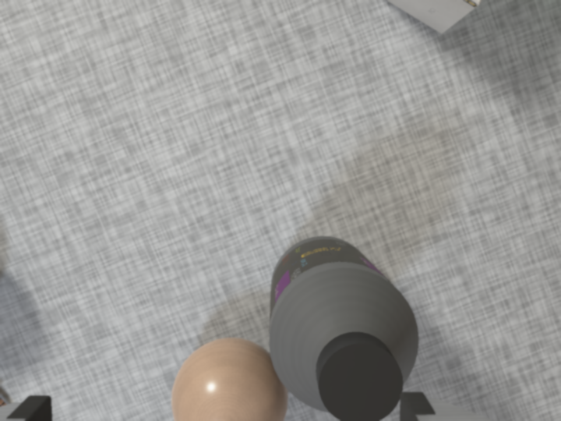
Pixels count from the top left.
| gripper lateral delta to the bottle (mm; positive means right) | 35 |
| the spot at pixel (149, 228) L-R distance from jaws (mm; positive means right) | -68 |
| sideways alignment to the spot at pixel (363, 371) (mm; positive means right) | 41 |
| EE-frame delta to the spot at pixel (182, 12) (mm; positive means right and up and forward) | -46, 136, 230 |
